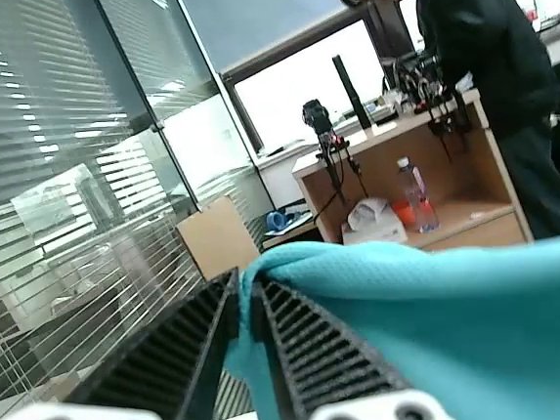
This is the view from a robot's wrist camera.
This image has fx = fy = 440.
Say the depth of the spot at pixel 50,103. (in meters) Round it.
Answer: 1.08 m, roughly.
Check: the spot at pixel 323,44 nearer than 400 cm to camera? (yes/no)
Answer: yes
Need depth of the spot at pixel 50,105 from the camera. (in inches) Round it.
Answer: Roughly 43 in.
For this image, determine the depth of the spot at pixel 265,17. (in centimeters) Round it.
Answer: The spot at pixel 265,17 sits about 226 cm away.
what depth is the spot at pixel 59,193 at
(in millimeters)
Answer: It's about 999 mm away.
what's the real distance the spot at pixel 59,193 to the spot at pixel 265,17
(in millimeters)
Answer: It comes to 1639 mm.
